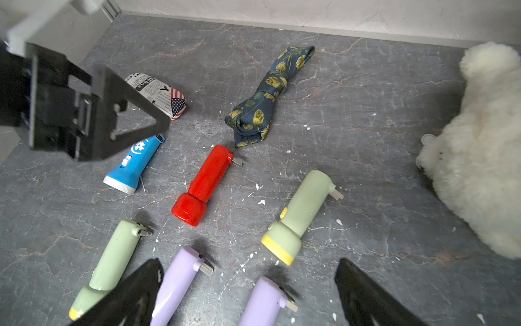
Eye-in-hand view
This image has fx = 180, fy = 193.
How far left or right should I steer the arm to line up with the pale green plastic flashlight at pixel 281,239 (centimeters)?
Right by 4 centimetres.

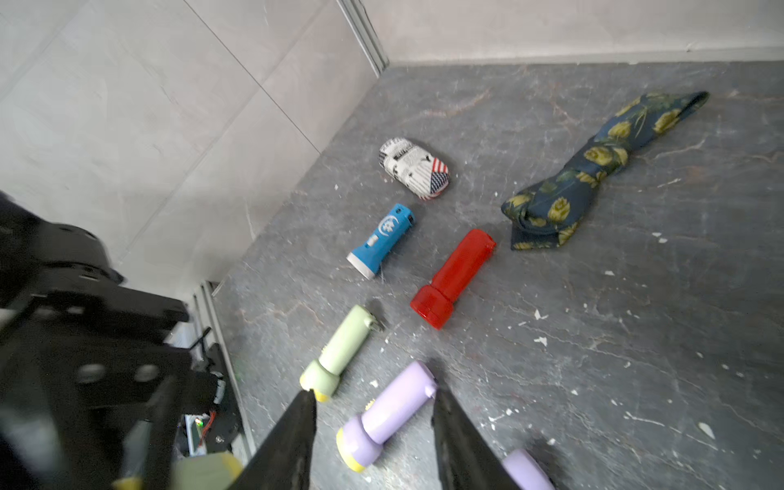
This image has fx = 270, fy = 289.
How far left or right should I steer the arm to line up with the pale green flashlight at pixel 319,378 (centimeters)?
Left by 7 centimetres.

